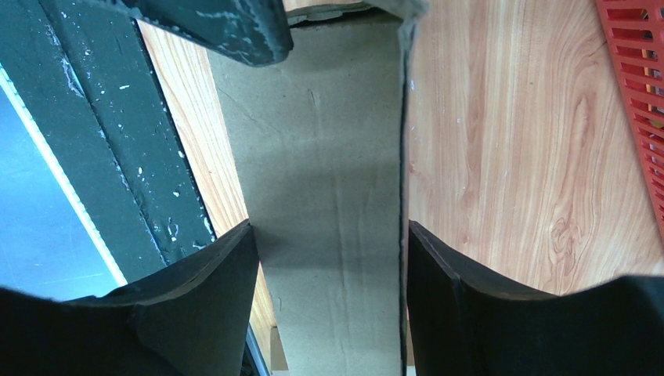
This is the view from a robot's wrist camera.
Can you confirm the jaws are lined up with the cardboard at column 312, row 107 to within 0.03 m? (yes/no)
no
